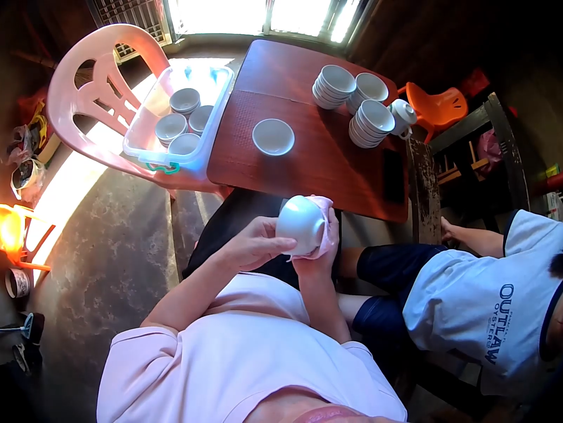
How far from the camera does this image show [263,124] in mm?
490

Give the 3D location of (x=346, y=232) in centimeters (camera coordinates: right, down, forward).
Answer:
(35.3, 11.4, 114.6)

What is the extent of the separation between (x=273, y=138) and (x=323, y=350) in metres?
0.45

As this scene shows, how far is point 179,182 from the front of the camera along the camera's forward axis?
2.012 feet

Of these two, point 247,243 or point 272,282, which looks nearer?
point 247,243

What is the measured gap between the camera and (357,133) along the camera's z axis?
0.52 m

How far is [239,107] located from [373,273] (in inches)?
23.85

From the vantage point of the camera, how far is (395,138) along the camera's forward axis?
2.002 ft

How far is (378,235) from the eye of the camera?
1.12m

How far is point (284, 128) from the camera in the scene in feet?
1.64

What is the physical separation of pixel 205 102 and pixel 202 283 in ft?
1.85

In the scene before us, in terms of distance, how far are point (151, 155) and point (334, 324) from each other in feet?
1.72

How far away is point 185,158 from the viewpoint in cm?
43.8

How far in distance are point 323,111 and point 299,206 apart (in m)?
0.39

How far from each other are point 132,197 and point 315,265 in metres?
1.06

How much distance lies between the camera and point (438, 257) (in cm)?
46.2

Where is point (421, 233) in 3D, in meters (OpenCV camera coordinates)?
(0.471, 0.074, 0.613)

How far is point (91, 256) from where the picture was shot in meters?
0.84

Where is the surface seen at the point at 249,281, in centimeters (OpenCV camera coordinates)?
(-6.4, 14.5, 42.5)
